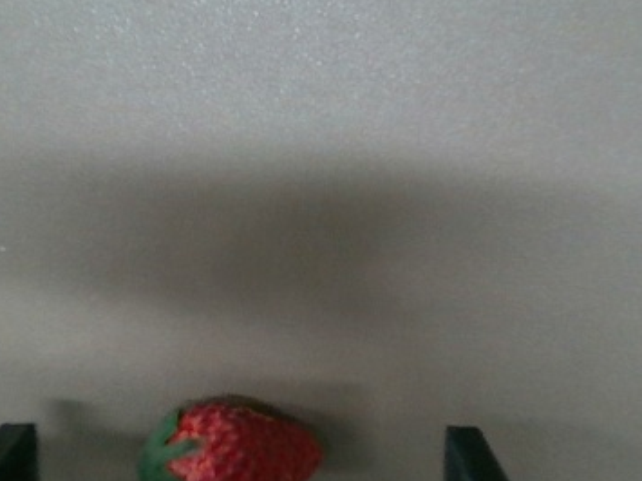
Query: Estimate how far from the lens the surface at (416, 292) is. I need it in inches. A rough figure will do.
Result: 6 inches
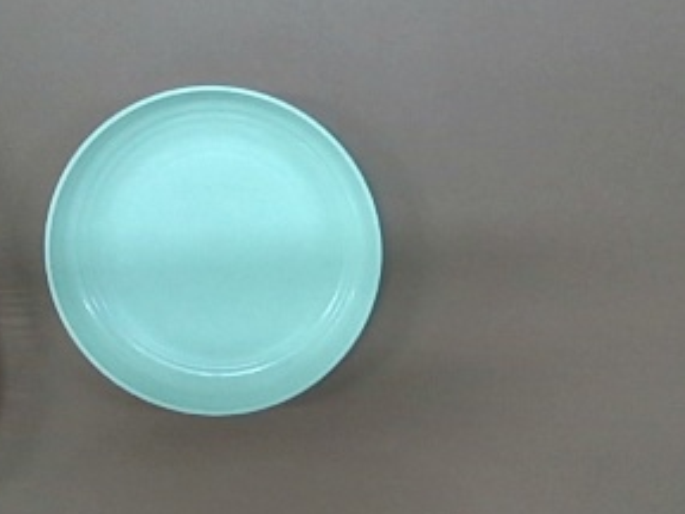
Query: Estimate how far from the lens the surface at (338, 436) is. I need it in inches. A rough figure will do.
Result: 23 inches
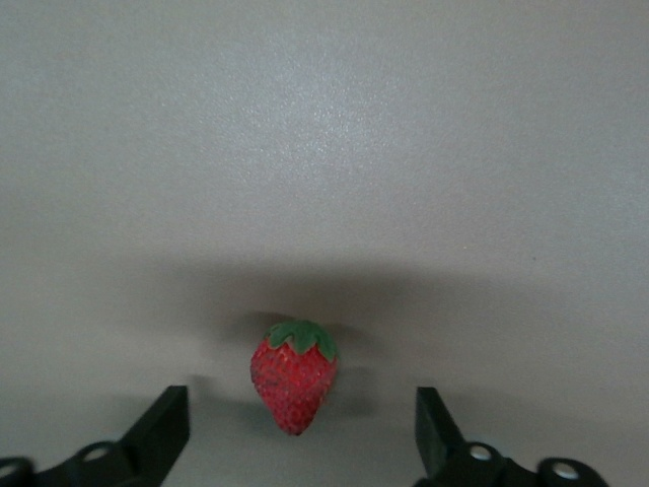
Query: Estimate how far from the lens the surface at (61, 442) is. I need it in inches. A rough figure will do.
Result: 6 inches
